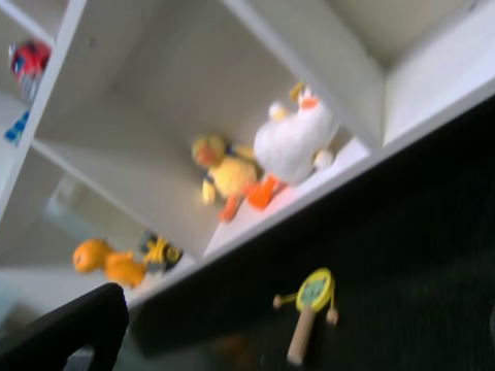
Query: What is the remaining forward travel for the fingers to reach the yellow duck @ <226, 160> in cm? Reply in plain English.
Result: To be level with the yellow duck @ <226, 160>, the gripper must still advance 39.4 cm.
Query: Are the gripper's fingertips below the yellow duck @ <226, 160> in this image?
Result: Yes.
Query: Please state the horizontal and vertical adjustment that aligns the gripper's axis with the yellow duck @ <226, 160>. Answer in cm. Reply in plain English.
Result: The sideways and vertical offset from the gripper's axis to the yellow duck @ <226, 160> is 10.1 cm left and 13.0 cm down.
